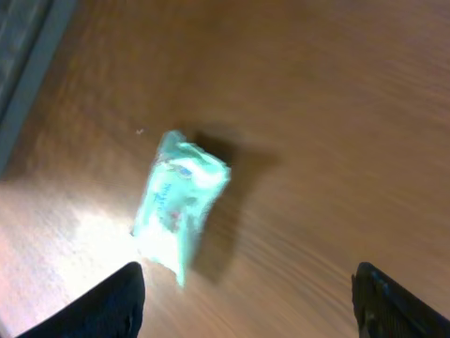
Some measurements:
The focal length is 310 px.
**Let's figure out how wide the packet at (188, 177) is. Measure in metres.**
Just about 0.058 metres.

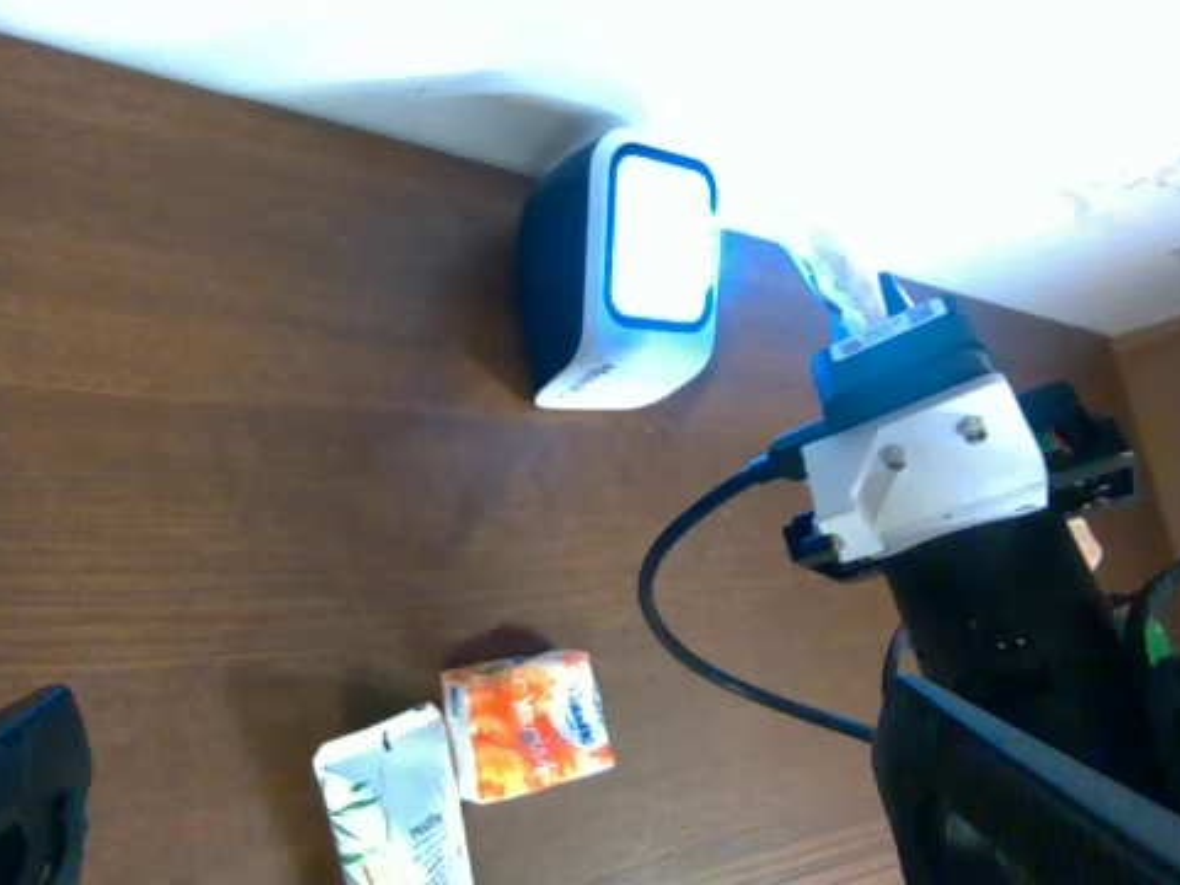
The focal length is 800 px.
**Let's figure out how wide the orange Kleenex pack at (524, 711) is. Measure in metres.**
Just about 0.054 metres.

